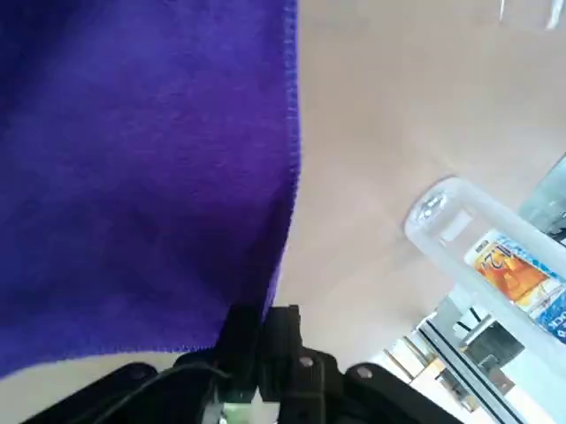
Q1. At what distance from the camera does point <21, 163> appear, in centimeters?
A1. Estimated at 13.7 centimeters.

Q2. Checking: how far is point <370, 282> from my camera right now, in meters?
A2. 0.442 meters from the camera.

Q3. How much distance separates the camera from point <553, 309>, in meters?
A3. It's about 0.271 meters away.

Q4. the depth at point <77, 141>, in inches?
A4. 5.5 inches or so.

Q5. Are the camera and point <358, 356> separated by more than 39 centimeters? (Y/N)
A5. Y

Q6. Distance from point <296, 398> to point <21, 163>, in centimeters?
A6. Roughly 13.8 centimeters in a straight line.

